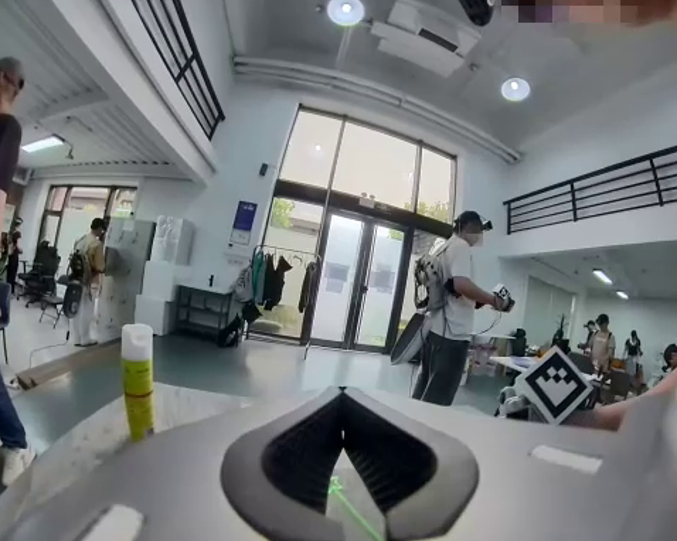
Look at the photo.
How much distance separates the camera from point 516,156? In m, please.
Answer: 3.62
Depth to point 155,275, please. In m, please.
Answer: 2.34
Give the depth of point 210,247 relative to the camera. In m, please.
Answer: 2.94
